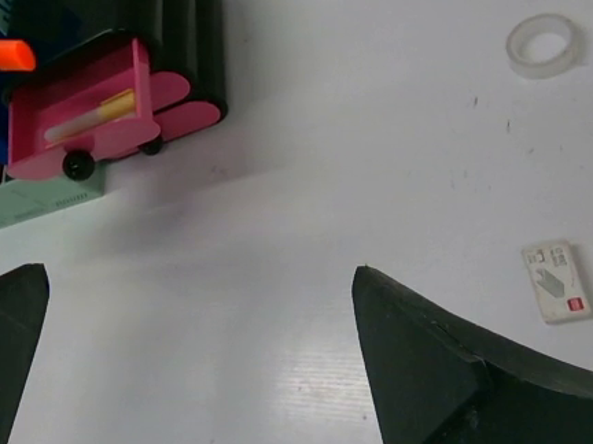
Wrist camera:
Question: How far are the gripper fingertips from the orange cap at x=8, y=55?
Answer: That's about 348 mm.

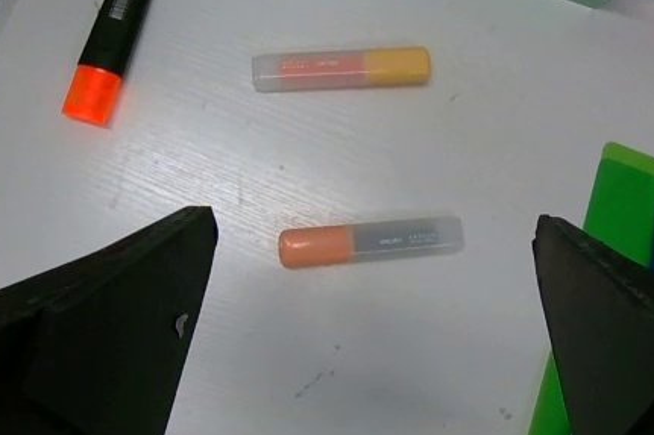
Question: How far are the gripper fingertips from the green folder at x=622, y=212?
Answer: That's about 319 mm.

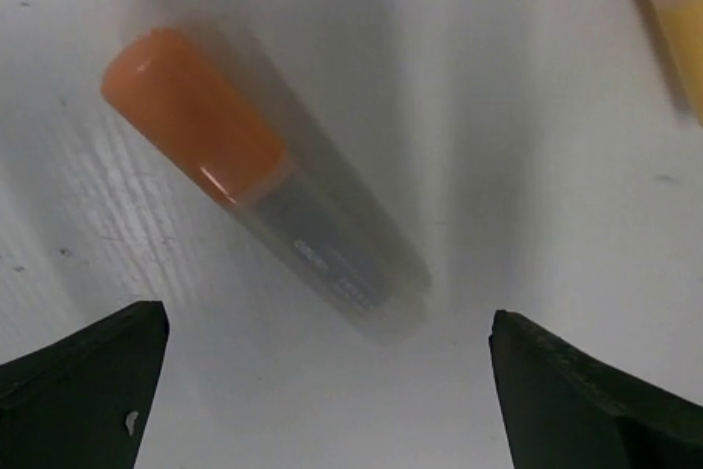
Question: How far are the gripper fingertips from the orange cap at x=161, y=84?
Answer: That's about 66 mm.

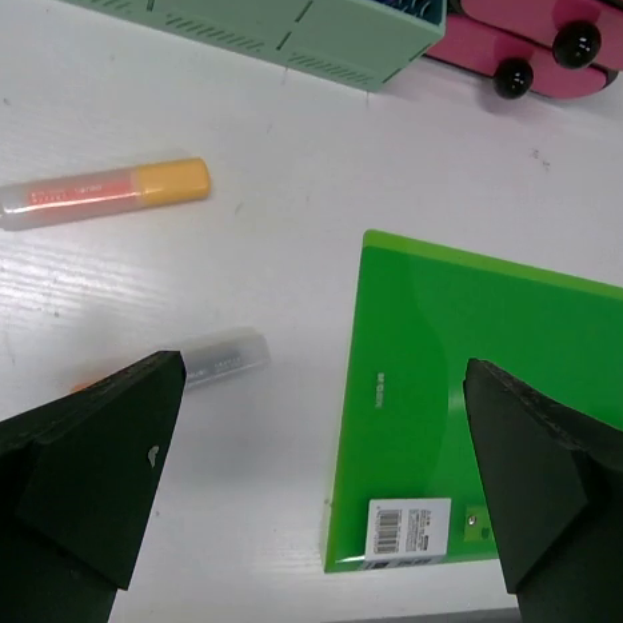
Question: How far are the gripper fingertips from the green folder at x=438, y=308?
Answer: That's about 272 mm.

